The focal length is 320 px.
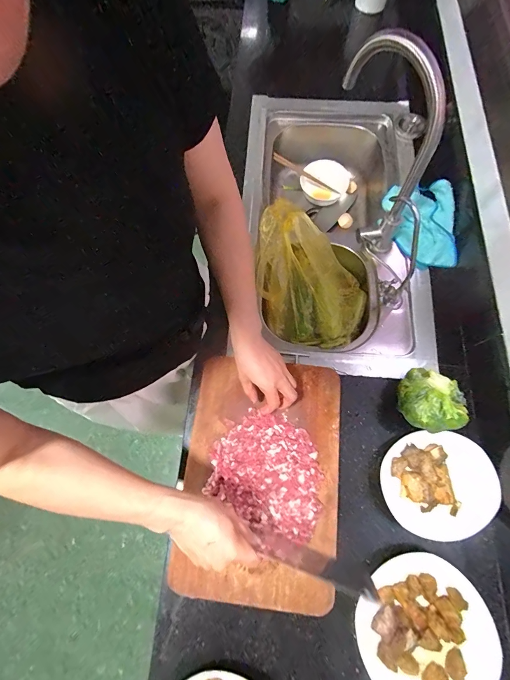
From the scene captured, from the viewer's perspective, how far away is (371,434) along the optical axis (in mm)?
591

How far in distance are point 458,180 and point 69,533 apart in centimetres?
165.3

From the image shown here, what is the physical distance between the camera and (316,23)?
1.118 metres

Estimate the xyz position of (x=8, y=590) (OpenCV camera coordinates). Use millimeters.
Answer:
(-883, 897, 1131)

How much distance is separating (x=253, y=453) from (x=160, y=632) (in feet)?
1.011

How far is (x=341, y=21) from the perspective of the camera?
3.478 ft

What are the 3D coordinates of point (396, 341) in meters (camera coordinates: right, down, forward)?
(0.296, 0.003, 0.660)

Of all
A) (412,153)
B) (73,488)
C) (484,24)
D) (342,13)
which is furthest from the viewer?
(342,13)

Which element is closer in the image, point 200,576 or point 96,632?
point 200,576

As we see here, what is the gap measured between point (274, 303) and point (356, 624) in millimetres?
574

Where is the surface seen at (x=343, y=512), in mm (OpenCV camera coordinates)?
(157, 307, 561)

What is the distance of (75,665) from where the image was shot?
1.048 meters

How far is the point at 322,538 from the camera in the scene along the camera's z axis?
1.689 feet

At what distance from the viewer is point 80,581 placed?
1.139 meters

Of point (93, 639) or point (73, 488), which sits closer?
point (73, 488)

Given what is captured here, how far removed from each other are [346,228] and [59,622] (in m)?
1.625

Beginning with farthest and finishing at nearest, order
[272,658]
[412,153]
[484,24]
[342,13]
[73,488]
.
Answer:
1. [342,13]
2. [412,153]
3. [484,24]
4. [272,658]
5. [73,488]

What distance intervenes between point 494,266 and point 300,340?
380 mm

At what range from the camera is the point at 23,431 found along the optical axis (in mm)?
355

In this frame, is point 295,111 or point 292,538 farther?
point 295,111

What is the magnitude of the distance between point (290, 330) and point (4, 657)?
1.464 m

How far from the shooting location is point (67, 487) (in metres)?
0.359

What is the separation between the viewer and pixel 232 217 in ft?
1.404
